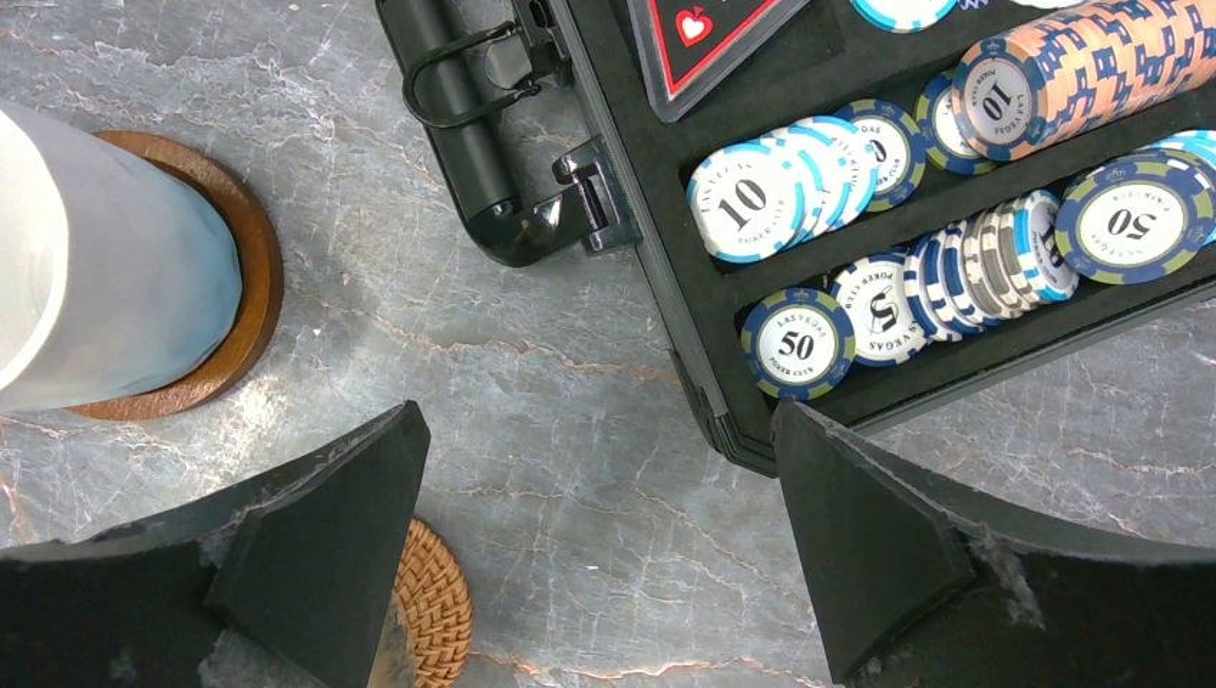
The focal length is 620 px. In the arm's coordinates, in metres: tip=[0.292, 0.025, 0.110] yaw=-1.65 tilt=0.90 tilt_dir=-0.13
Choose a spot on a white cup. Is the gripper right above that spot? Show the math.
White cup: pixel (119, 268)
Spot straight below the gripper: (585, 389)
Error right in the image: about -0.126 m
Error up in the image: about 0.037 m
Image right, in the arm's axes = (cos(yaw), sin(yaw)) = (cos(-1.65), sin(-1.65)) = (-0.079, -0.997)
Image up, in the arm's axes = (-sin(yaw), cos(yaw)) = (0.997, -0.079)
Move = error right * image right + error up * image up = -0.126 * (-0.079, -0.997) + 0.037 * (0.997, -0.079) = (0.047, 0.123) m
Target = tip + move = (0.292, 0.025) + (0.047, 0.123) = (0.339, 0.148) m
Length of the move = sqrt(0.047^2 + 0.123^2) = 0.132 m
Lined up (within 0.02 m)? 0.132 >= 0.02, so no
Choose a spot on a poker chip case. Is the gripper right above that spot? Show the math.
Poker chip case: pixel (829, 60)
Spot straight below the gripper: (585, 389)
Error right in the image: about 0.078 m
Error up in the image: about 0.109 m
Image right, in the arm's axes = (cos(yaw), sin(yaw)) = (cos(-1.65), sin(-1.65)) = (-0.079, -0.997)
Image up, in the arm's axes = (-sin(yaw), cos(yaw)) = (0.997, -0.079)
Move = error right * image right + error up * image up = 0.078 * (-0.079, -0.997) + 0.109 * (0.997, -0.079) = (0.103, -0.086) m
Target = tip + move = (0.292, 0.025) + (0.103, -0.086) = (0.395, -0.061) m
Length of the move = sqrt(0.103^2 + (-0.086)^2) = 0.134 m
Lined up (within 0.02 m)? 0.134 >= 0.02, so no
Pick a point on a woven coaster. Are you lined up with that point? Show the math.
Woven coaster: pixel (432, 591)
Spot straight below the gripper: (585, 389)
Error right in the image: about -0.061 m
Error up in the image: about -0.079 m
Image right, in the arm's axes = (cos(yaw), sin(yaw)) = (cos(-1.65), sin(-1.65)) = (-0.079, -0.997)
Image up, in the arm's axes = (-sin(yaw), cos(yaw)) = (0.997, -0.079)
Move = error right * image right + error up * image up = -0.061 * (-0.079, -0.997) + (-0.079) * (0.997, -0.079) = (-0.074, 0.067) m
Target = tip + move = (0.292, 0.025) + (-0.074, 0.067) = (0.218, 0.092) m
Length of the move = sqrt((-0.074)^2 + 0.067^2) = 0.100 m
Lined up (within 0.02 m)? 0.100 >= 0.02, so no
